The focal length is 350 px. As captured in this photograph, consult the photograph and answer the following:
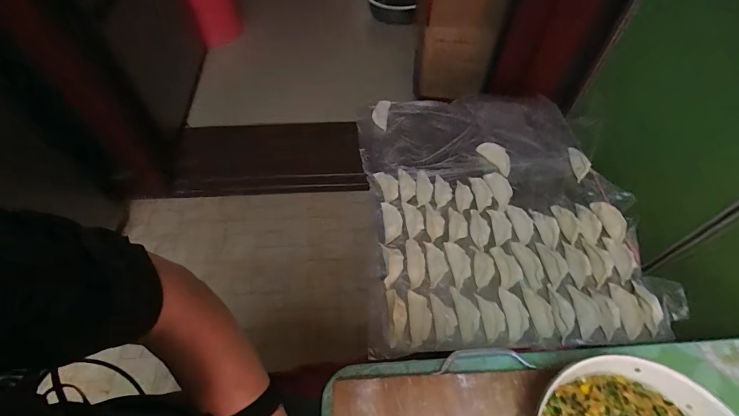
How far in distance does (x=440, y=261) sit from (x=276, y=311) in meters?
0.591

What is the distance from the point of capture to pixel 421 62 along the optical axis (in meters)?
1.252

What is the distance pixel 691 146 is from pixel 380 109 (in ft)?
2.529

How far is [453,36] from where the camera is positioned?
110.0cm

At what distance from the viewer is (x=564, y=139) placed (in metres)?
0.668

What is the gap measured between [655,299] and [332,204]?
0.905 meters

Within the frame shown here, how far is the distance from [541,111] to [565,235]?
0.961ft

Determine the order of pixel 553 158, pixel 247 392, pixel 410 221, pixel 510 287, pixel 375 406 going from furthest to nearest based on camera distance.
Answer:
pixel 553 158
pixel 410 221
pixel 510 287
pixel 375 406
pixel 247 392

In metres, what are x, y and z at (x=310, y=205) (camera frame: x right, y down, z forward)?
(-0.202, -0.009, 1.208)

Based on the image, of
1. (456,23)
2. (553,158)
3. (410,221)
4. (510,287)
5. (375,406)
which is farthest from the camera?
(456,23)

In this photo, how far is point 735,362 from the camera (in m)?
0.429

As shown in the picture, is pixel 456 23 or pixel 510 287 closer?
pixel 510 287

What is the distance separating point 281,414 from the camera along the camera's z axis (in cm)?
31.6

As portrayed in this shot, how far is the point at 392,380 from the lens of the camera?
402 millimetres

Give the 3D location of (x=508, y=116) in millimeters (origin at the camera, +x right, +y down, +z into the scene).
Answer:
(280, -184, 714)

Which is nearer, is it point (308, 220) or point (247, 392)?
point (247, 392)

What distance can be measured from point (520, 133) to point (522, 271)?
0.303 metres

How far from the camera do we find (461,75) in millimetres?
1247

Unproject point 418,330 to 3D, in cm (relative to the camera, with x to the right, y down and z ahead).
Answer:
(6.6, 16.5, 47.6)

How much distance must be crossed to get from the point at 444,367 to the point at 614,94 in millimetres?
806

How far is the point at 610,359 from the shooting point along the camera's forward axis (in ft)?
1.112

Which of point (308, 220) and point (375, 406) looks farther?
point (308, 220)

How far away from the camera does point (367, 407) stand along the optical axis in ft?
1.262
